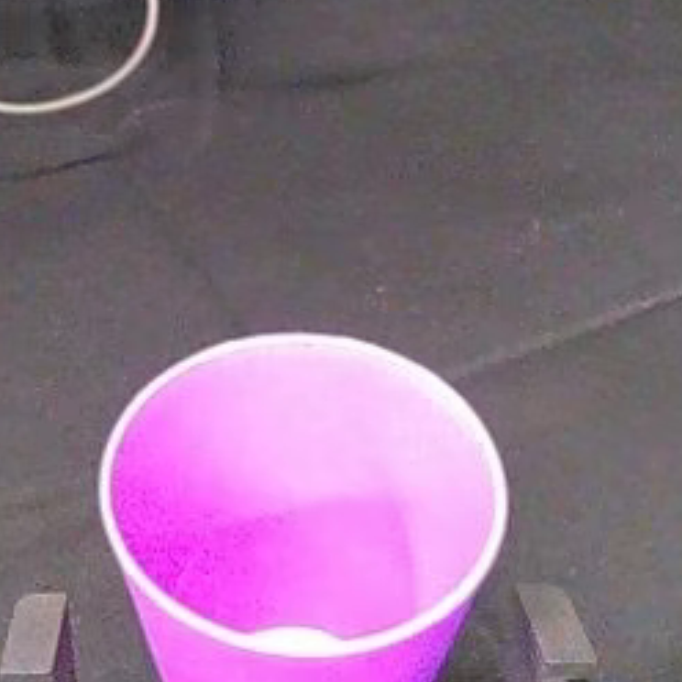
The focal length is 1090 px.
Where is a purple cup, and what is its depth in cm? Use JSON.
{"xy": [301, 485], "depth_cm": 21.5}
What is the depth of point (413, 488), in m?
0.200
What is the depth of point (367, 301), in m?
0.325
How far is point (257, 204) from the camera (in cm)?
36.2
